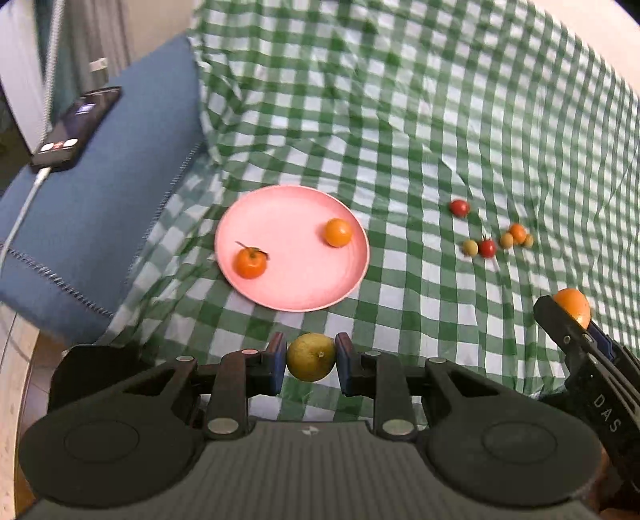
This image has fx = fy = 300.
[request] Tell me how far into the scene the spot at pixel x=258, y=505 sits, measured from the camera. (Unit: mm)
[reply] approximately 37 millimeters
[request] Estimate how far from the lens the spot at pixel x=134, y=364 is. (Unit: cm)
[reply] approximately 28.4 centimeters
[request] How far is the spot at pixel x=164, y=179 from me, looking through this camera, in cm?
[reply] approximately 35.5 centimeters
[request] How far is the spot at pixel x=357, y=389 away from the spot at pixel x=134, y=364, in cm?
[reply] approximately 29.8 centimeters
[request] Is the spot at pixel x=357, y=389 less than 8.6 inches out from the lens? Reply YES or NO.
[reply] YES
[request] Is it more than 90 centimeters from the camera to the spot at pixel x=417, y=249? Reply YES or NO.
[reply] NO
